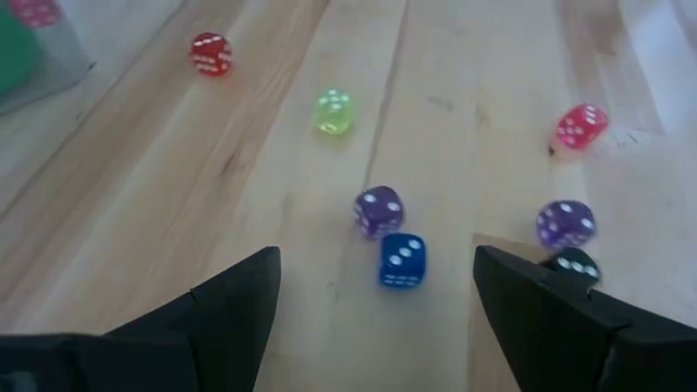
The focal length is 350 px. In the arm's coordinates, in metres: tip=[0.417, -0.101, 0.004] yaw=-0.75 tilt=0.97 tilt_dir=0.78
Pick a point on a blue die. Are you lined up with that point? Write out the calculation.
Blue die: pixel (402, 261)
Where the gripper would land if lowered vertically: (383, 260)
Gap right in the image ≈ 0.005 m
Gap up in the image ≈ -0.001 m
Image right, in the arm's axes = (cos(yaw), sin(yaw)) = (cos(-0.75), sin(-0.75)) = (0.732, -0.682)
Image up, in the arm's axes = (-sin(yaw), cos(yaw)) = (0.682, 0.732)
Move = gap right × image right + gap up × image up = 0.005 × (0.732, -0.682) + (-0.001) × (0.682, 0.732) = (0.003, -0.004) m
New position = tip + move = (0.417, -0.101) + (0.003, -0.004) = (0.420, -0.105) m
Distance to move = √(0.003² + (-0.004)²) = 0.005 m
Lined up (within 0.02 m)? 0.005 < 0.02, so yes
